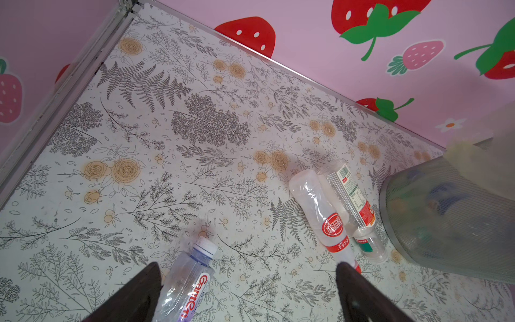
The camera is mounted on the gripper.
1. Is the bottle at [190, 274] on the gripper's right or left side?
Left!
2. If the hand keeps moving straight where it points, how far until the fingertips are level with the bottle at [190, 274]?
Still 9.4 cm.
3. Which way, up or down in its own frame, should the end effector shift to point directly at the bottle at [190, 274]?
It's down in the gripper's frame.
